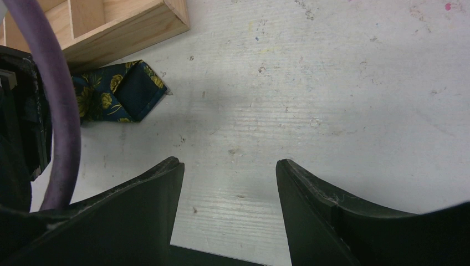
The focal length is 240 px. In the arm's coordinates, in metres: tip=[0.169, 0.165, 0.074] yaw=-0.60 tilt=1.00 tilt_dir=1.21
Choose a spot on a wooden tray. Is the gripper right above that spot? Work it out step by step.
Wooden tray: at (105, 29)
Where the gripper would land: (258, 159)
Gap right in the image ≈ -0.140 m
Gap up in the image ≈ 0.126 m
Image right, in the arm's axes = (cos(yaw), sin(yaw)) = (cos(-0.60), sin(-0.60)) = (0.825, -0.565)
Image up, in the arm's axes = (-sin(yaw), cos(yaw)) = (0.565, 0.825)
Move = gap right · image right + gap up · image up = -0.140 · (0.825, -0.565) + 0.126 · (0.565, 0.825) = (-0.044, 0.183) m
Target = tip + move = (0.169, 0.165) + (-0.044, 0.183) = (0.125, 0.348) m
Length of the move = √((-0.044)² + 0.183²) = 0.188 m
Lined up (within 0.02 m)? 0.188 ≥ 0.02, so no
